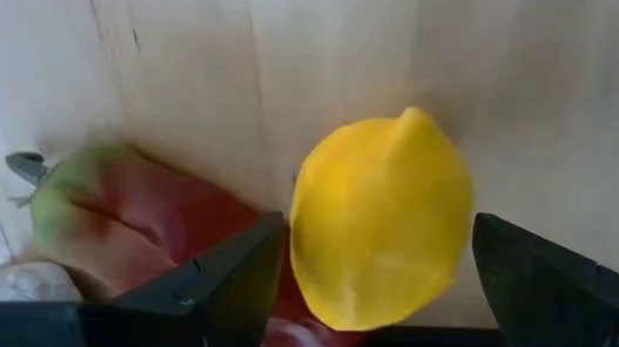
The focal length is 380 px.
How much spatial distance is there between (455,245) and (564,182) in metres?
0.061

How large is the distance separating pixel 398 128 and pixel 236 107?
56 millimetres

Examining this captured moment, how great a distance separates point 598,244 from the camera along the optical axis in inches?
5.46

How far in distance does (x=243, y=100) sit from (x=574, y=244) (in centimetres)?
13.4

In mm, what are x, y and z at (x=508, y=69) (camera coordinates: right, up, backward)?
(59, 31, -109)

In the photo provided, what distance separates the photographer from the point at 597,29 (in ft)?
0.331

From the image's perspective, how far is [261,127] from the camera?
126 millimetres

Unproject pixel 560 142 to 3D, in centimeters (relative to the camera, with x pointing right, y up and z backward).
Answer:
(8.2, 1.0, -11.9)

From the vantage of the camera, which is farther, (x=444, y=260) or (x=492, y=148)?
(x=492, y=148)

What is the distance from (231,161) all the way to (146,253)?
3.9cm

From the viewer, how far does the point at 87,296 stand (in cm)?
16.7

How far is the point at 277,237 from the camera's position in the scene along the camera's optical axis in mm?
110

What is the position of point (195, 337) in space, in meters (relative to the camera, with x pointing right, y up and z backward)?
(-0.021, -0.030, -0.071)

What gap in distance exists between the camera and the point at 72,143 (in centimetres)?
13.5

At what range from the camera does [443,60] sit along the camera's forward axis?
10.9cm

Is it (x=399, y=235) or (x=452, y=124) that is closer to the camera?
(x=399, y=235)

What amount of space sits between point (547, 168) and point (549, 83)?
0.100 ft

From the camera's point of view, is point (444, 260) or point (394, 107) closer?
point (444, 260)

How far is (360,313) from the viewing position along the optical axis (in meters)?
0.099

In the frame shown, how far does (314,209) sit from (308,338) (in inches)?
2.50

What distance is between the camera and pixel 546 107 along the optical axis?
11.3 centimetres
